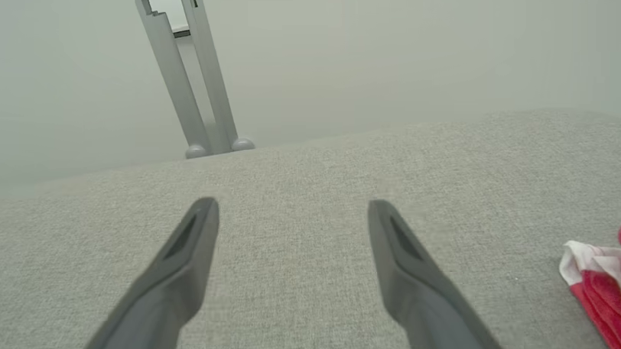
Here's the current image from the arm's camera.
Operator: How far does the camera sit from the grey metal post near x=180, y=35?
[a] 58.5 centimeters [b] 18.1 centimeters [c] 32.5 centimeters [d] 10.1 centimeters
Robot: [a]
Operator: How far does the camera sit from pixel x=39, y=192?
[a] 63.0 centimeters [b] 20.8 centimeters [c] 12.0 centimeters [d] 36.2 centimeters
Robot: [d]
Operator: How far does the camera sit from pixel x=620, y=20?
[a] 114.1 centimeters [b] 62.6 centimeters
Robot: [b]
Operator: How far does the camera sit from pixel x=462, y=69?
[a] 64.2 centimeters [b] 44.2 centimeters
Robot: [a]
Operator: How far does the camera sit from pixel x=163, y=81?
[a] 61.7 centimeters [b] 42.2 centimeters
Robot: [a]
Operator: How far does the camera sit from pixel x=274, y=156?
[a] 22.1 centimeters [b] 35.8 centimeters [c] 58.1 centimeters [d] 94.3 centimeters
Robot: [b]
